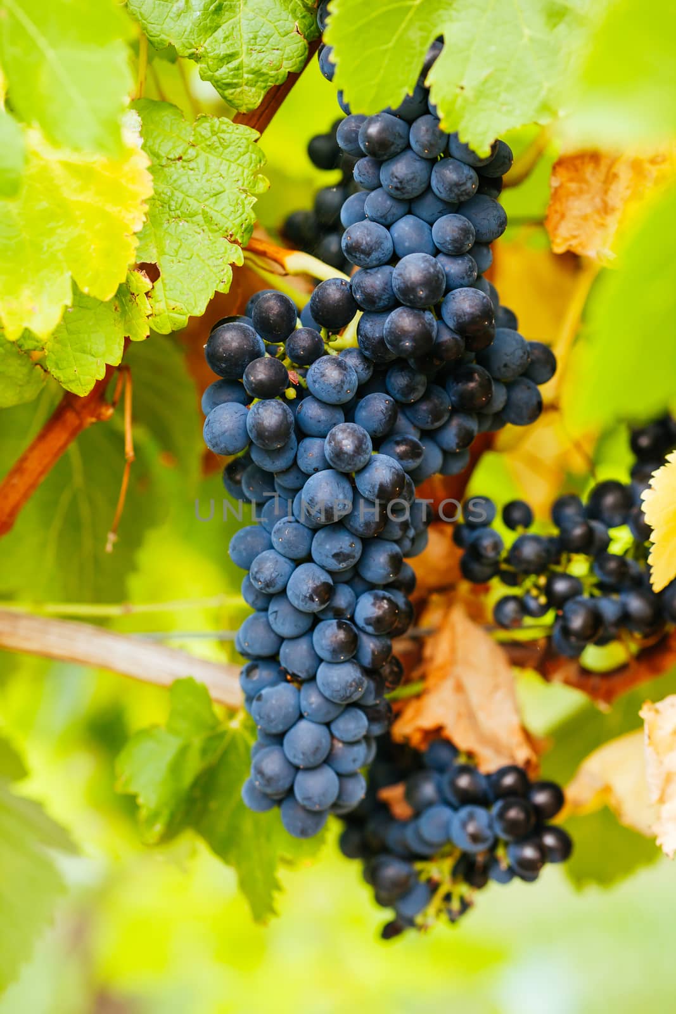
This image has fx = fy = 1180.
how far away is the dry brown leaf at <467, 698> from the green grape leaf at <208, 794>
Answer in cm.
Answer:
That's roughly 9.4cm.
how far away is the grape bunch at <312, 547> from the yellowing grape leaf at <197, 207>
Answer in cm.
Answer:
That's roughly 9.8cm.
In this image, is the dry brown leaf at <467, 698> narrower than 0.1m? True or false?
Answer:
True.
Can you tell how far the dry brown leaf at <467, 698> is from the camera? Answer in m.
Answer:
The depth is 0.403m.
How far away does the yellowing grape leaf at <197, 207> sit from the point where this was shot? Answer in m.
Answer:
The depth is 0.323m.
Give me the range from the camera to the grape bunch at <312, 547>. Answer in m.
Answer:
I'd estimate 0.324m.
